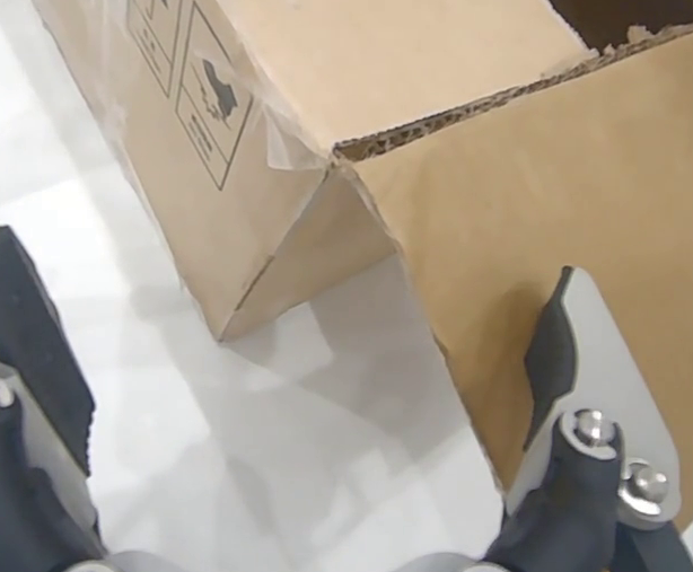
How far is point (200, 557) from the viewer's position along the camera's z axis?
225mm

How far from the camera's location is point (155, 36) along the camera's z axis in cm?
15.8

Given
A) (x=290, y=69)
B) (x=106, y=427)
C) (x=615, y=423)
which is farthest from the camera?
(x=106, y=427)

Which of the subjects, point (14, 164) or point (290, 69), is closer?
point (290, 69)

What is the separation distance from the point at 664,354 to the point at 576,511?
0.302ft

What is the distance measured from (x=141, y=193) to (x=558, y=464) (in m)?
0.224

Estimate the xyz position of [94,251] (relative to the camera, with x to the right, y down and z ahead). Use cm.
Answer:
(-12.1, -1.7, 24.9)

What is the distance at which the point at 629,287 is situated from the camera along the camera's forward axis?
0.150 meters

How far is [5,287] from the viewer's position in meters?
0.087

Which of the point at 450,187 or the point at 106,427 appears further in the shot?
the point at 106,427

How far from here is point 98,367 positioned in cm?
23.4

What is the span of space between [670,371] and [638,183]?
52mm

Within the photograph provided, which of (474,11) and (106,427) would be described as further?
(106,427)

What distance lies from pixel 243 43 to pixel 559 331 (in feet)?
0.305

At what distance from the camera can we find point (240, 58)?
4.83 inches

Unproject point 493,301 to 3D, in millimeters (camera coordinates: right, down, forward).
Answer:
(33, 3, 126)

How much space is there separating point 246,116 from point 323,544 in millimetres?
193

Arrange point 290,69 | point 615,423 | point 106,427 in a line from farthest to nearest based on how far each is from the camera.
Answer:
point 106,427
point 290,69
point 615,423

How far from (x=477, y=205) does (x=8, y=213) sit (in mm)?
221

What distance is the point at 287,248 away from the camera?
0.541 ft

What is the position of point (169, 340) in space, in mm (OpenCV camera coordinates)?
(-82, 26, 249)

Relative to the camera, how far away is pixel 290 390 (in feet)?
0.860

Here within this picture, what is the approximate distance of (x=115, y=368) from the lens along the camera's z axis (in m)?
0.236
